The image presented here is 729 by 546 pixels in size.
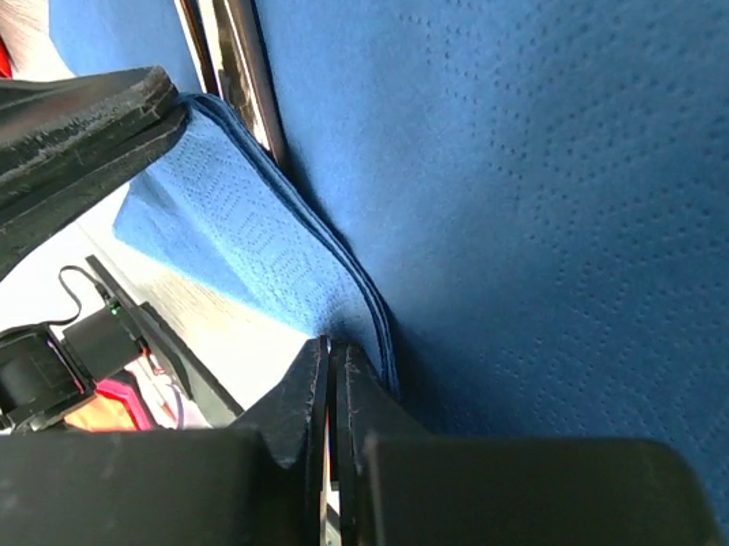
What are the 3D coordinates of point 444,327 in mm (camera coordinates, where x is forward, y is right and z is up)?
(103, 15, -11)

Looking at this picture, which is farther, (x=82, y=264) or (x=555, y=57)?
(x=82, y=264)

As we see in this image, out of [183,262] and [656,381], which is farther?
[183,262]

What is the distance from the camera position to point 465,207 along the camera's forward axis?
85mm

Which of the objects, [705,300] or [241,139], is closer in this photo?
[705,300]

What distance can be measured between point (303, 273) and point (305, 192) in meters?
0.022

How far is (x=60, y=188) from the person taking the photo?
0.099 m

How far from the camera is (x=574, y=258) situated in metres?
0.074

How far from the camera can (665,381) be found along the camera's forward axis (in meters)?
0.073

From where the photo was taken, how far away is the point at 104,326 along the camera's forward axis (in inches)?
19.54

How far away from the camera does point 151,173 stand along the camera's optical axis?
0.158m

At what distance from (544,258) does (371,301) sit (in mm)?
45

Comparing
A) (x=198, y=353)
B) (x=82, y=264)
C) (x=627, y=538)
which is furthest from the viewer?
(x=82, y=264)

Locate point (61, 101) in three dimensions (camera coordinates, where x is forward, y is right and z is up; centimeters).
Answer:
(10.0, -5.8, 3.3)

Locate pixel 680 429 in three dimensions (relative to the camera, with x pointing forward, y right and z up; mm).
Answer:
(75, 44, -22)

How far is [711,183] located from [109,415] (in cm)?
98.5

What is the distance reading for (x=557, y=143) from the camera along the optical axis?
6.7cm

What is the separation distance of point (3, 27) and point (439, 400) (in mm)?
326

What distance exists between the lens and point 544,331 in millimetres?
85

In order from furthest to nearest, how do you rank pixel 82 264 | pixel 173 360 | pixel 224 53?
pixel 82 264 > pixel 173 360 > pixel 224 53

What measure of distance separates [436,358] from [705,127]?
0.069m

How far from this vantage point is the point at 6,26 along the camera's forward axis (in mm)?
288
